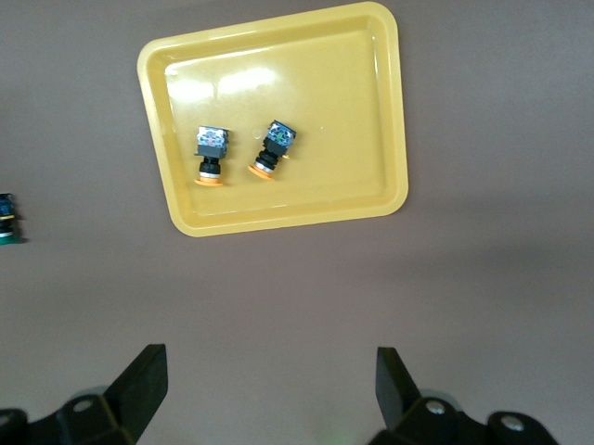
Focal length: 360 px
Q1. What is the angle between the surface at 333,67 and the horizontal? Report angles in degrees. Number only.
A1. 1

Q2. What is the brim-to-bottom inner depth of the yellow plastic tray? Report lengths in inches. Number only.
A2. 1.0

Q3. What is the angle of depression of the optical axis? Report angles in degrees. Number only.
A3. 75

